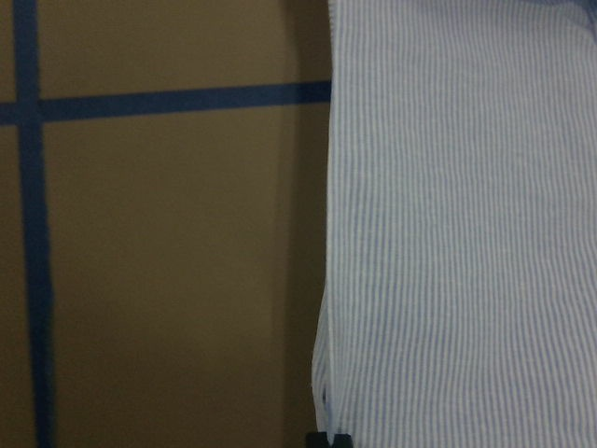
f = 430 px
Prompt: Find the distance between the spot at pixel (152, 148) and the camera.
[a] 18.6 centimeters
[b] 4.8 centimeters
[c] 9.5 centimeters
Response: a

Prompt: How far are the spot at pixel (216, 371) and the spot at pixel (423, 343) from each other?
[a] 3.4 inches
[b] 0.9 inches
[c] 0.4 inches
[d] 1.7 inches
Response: a

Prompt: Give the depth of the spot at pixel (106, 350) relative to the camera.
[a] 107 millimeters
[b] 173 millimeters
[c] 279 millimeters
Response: b

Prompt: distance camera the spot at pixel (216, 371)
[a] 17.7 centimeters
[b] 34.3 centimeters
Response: a

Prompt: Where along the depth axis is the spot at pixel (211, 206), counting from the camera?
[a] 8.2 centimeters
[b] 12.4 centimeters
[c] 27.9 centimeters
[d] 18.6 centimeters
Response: d

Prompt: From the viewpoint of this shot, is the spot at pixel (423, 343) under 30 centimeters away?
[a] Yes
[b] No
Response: a

